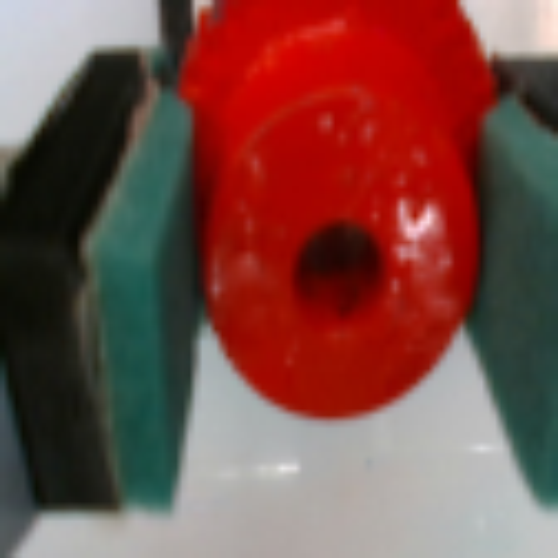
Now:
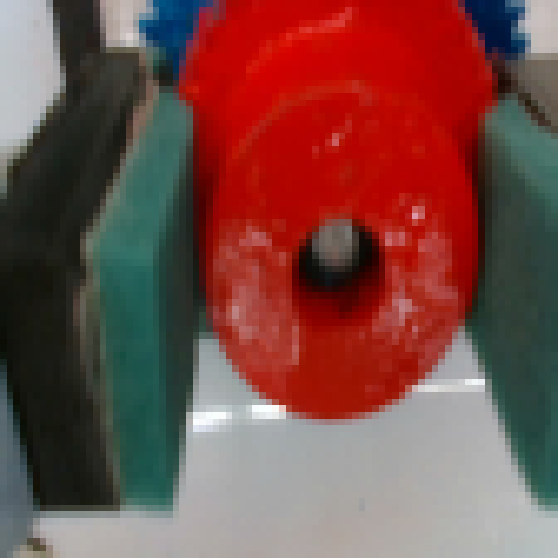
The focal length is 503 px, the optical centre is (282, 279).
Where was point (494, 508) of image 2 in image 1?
[519, 498]
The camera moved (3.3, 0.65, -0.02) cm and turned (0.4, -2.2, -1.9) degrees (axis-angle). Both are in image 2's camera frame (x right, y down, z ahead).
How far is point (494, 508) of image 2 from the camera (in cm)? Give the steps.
Match in image 1: (519, 498)
Lens distortion: too large to triangulate
Depth ≈ 36.3 cm
